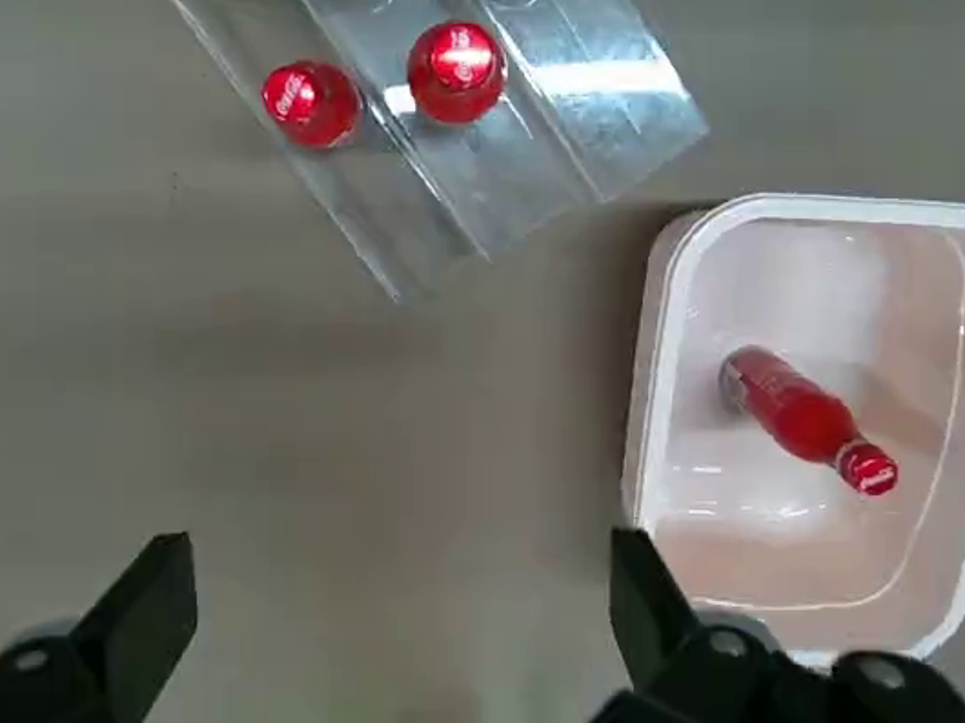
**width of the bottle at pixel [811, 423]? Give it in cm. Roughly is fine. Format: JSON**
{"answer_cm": 5}

